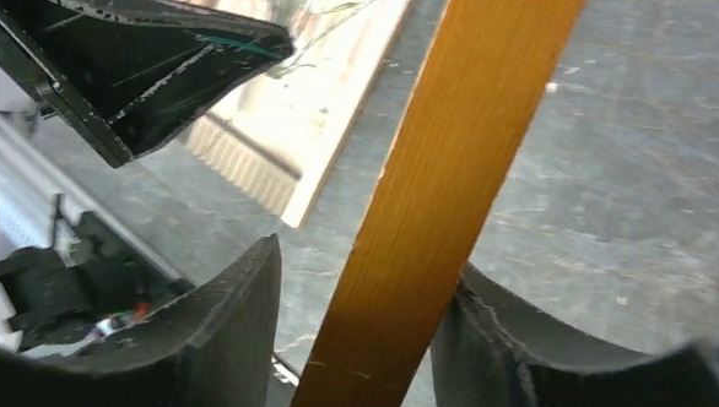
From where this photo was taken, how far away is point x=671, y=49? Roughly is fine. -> 34 centimetres
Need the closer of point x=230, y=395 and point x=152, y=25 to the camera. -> point x=230, y=395
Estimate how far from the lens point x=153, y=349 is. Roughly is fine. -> 7 centimetres
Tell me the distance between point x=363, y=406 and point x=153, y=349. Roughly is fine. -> 5 centimetres
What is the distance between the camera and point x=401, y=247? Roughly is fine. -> 10 centimetres
